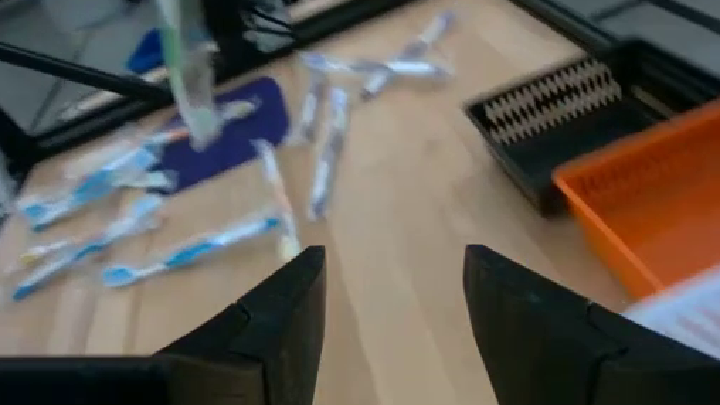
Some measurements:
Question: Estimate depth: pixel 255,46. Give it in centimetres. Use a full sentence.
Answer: From the lens, pixel 255,46 is about 66.2 cm away.

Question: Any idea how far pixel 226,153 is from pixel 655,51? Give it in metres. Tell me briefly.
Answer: Straight-line distance, pixel 226,153 to pixel 655,51: 0.432 m.

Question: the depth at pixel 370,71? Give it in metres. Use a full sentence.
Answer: The camera is separated from pixel 370,71 by 0.568 m.

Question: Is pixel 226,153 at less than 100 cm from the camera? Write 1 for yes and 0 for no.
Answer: 1

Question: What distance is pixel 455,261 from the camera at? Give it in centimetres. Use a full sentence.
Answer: In camera coordinates, pixel 455,261 has a depth of 34.4 cm.

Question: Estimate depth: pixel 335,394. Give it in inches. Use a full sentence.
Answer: Pixel 335,394 sits 11.9 in from the camera.

